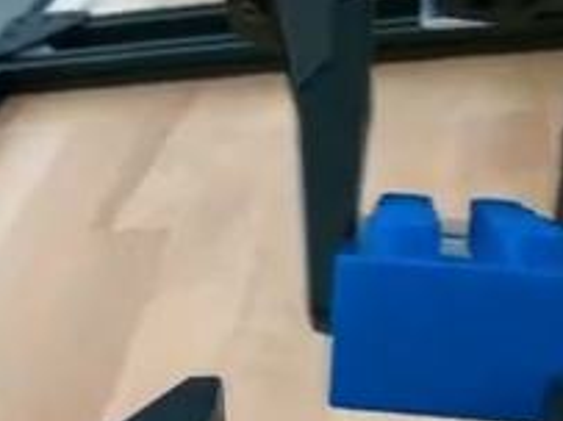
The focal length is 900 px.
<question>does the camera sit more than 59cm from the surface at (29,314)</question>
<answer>no</answer>
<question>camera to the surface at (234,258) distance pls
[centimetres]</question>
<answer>Maybe 42.6cm.</answer>
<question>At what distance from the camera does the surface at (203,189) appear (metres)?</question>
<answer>Roughly 0.479m.</answer>
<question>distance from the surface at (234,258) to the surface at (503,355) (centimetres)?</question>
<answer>My estimate is 31.9cm.</answer>
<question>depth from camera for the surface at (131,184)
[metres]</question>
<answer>Depth: 0.495m.</answer>
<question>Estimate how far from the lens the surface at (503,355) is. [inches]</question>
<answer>The depth is 4.4in.</answer>
